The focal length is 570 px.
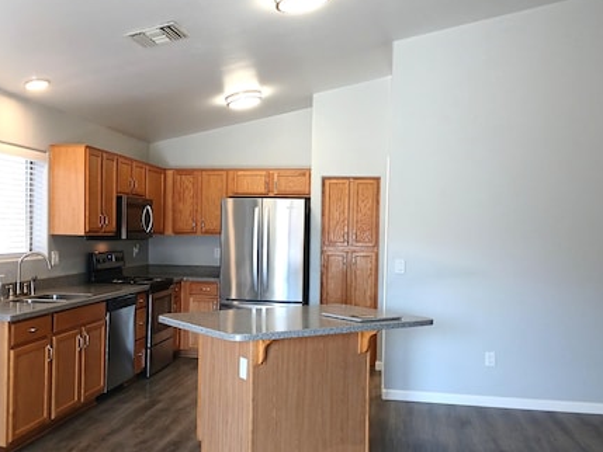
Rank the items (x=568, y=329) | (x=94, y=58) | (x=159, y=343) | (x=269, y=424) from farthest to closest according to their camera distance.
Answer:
(x=159, y=343)
(x=568, y=329)
(x=94, y=58)
(x=269, y=424)

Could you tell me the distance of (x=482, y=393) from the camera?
4709 mm

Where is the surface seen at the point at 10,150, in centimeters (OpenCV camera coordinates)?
(-222, -57, 422)

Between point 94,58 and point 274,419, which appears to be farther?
point 94,58

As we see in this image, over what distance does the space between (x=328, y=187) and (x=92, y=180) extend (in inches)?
96.8

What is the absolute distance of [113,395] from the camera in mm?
4638

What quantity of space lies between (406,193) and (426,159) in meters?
0.32

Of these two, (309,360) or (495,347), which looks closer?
(309,360)

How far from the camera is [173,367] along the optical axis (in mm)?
5748

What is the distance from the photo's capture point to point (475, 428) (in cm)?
414

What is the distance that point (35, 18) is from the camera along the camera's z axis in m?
3.05

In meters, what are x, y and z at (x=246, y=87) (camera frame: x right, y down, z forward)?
(-0.52, -1.30, 5.41)

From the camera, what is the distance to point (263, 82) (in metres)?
5.33

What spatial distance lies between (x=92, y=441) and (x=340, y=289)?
3169 millimetres

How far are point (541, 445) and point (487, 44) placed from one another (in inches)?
121

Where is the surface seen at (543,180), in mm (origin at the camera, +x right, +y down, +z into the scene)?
(1899, -355, 4691)

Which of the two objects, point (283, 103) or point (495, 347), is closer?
point (495, 347)

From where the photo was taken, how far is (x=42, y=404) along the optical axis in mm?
3536

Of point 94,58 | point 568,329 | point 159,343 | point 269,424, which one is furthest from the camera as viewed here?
point 159,343

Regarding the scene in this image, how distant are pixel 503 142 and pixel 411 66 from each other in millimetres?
984

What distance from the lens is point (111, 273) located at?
5651mm

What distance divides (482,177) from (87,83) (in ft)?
10.5

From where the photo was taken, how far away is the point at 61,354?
3.75m
